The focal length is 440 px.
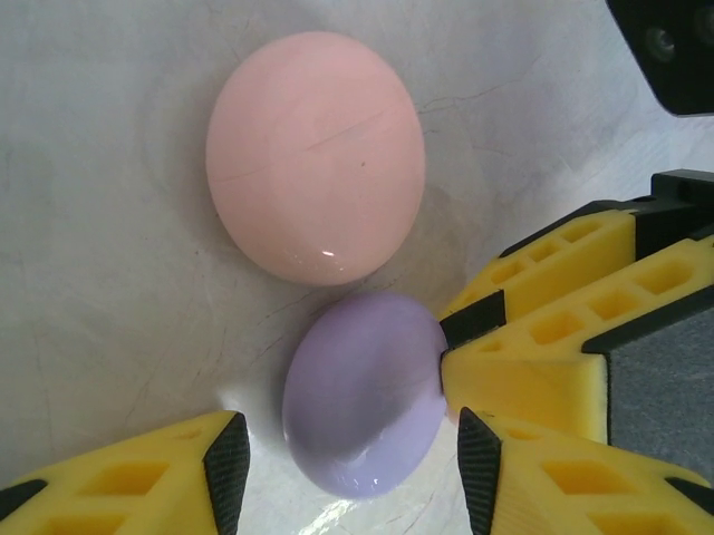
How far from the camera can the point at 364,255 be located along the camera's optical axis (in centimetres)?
8.9

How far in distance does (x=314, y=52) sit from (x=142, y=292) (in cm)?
5.3

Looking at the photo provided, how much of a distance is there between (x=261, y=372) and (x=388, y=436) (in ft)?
0.108

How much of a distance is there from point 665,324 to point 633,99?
0.214 meters

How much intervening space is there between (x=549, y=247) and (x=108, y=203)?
115mm

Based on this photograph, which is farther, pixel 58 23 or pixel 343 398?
pixel 343 398

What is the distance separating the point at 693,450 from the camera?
0.083 meters

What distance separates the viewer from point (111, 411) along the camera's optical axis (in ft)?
0.256

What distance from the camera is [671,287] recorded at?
0.302ft

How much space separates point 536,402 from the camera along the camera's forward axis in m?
0.089

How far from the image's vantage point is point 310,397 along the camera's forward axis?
0.093 m

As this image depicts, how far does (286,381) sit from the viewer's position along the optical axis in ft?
0.327

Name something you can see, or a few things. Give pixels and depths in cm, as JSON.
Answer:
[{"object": "pink case", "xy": [315, 156], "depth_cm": 7.7}]

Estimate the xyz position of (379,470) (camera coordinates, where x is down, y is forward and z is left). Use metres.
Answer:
(0.047, 0.102, -0.007)

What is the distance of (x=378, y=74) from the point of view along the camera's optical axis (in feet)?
0.280

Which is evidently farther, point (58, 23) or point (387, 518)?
point (387, 518)

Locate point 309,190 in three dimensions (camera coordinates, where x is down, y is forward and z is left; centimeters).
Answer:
(-1.4, 7.7, 0.7)
